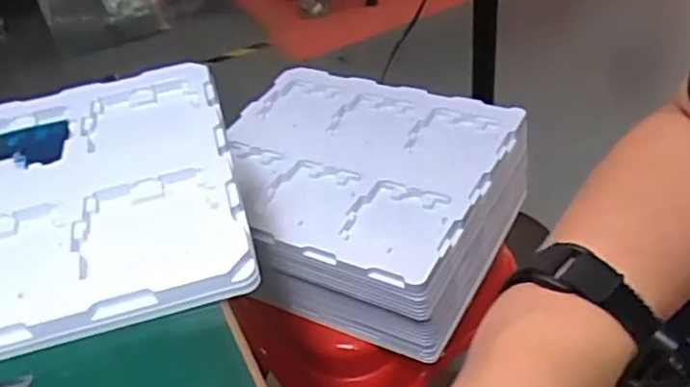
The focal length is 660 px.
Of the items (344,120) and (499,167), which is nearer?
(499,167)

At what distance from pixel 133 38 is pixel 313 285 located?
1885 mm

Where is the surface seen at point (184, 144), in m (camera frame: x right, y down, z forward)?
(-0.121, -0.037, 0.495)

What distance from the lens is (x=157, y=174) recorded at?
473 mm

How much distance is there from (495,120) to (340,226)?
22.7cm

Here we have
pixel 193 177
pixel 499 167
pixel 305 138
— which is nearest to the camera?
pixel 193 177

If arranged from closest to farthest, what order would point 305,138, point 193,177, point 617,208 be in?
point 617,208
point 193,177
point 305,138

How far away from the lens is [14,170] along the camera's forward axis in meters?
0.494

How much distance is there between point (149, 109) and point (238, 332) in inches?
10.20

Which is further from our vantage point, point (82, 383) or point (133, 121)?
point (133, 121)

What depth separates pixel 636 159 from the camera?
0.308 metres

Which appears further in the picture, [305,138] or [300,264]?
[305,138]

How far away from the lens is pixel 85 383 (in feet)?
1.148

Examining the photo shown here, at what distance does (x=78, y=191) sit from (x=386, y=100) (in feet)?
1.410

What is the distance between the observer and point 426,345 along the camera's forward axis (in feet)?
2.059

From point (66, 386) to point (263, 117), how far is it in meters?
0.498

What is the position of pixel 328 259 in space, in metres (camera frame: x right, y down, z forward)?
(-0.016, 0.061, 0.613)

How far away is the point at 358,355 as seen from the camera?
678 mm

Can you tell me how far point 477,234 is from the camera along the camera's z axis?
0.659 metres

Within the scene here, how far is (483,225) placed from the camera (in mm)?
675

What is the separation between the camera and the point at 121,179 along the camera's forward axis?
46.5cm

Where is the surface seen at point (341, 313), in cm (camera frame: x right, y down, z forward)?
(-0.3, 12.1, 66.2)

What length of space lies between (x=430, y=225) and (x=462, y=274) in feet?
0.199
